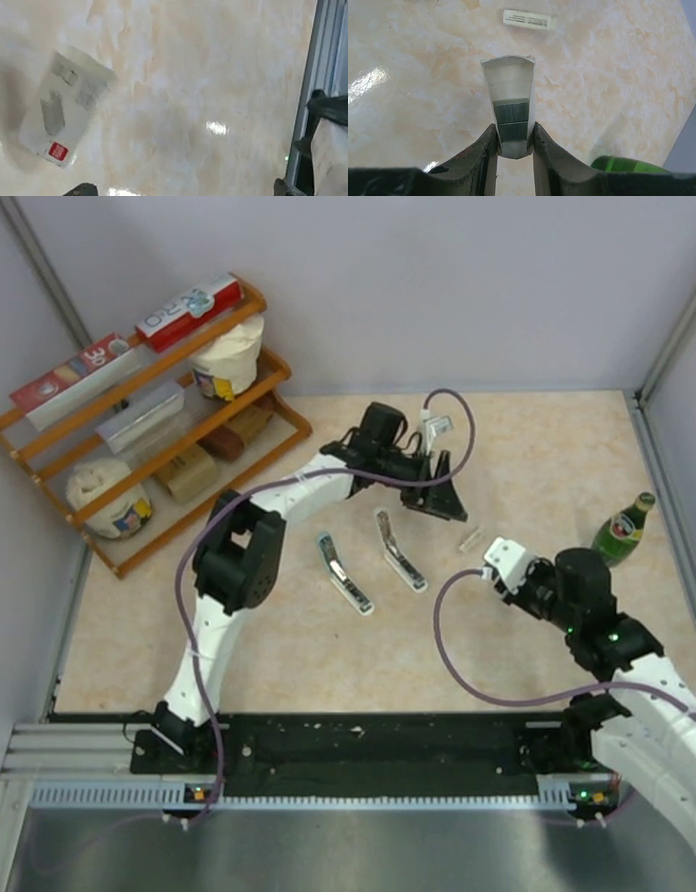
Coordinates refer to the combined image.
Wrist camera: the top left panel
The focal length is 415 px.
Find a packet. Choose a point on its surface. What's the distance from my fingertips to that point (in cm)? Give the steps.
Where the fingertips would meet: pixel (183, 193), depth ~ 14.9 cm
Packet: pixel (65, 106), depth ~ 20.1 cm
Ahead = object depth - fingertip depth = 20.1 - 14.9 = 5.2 cm
Right of the fingertips ~ -5.7 cm
Down from the fingertips ~ -3.5 cm
Distance = sqrt(ahead**2 + right**2 + down**2) = sqrt(5.2**2 + (-5.7)**2 + (-3.5)**2) = 8.5 cm
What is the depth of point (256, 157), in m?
0.421
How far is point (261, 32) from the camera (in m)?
0.439
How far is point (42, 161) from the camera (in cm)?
22.9
